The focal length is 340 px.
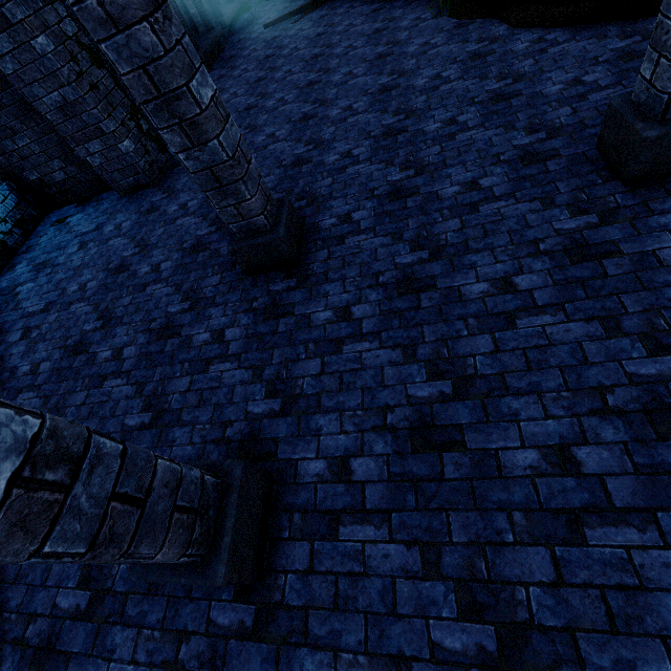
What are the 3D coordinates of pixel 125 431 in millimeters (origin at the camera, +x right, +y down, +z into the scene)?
(-2198, 1003, 3508)

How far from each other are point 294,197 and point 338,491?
4017 millimetres

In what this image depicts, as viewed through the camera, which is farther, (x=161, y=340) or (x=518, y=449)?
(x=161, y=340)

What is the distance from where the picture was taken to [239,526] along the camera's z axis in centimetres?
220

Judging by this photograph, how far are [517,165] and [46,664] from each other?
6.19m

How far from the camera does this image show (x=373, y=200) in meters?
4.25

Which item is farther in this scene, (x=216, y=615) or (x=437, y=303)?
(x=437, y=303)

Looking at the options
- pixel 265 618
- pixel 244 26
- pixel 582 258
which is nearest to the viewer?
pixel 265 618

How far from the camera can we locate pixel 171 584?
8.31ft

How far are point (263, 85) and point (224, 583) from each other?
31.5 feet

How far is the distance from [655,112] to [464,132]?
2.08 m

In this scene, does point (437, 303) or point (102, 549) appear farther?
point (437, 303)

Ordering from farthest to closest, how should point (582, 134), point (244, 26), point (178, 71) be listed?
point (244, 26) → point (582, 134) → point (178, 71)

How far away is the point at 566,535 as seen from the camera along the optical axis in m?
1.97

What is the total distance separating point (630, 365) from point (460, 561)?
1763 mm

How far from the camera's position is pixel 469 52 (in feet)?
18.2

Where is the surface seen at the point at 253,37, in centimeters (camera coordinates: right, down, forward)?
(-266, -965, 1086)

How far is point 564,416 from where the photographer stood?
229 cm

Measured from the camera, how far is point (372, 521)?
2326mm

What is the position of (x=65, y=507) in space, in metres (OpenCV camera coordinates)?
(-1.08, 0.69, 1.34)

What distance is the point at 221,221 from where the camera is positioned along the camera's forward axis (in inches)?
204

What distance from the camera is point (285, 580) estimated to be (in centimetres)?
230

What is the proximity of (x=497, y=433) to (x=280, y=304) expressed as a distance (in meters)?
2.49
